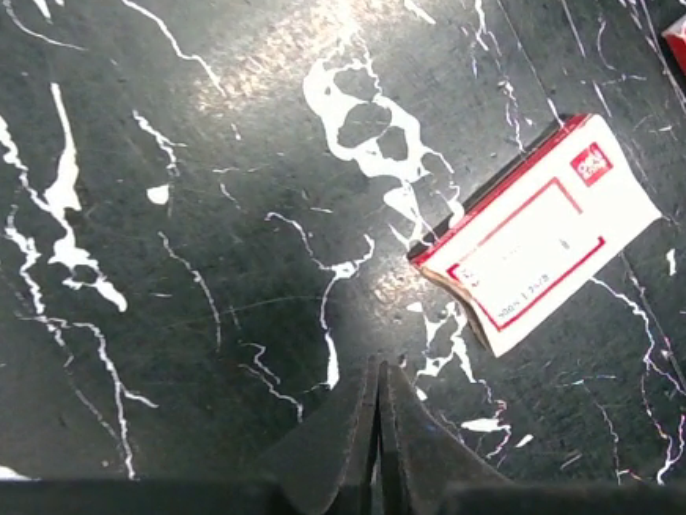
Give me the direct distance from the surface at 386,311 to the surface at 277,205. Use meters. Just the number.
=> 0.046
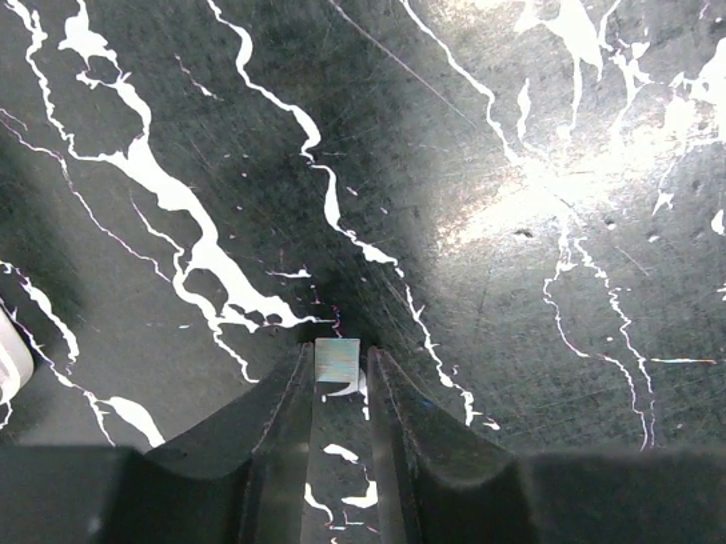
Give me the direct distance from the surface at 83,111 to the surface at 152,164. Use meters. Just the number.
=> 0.020
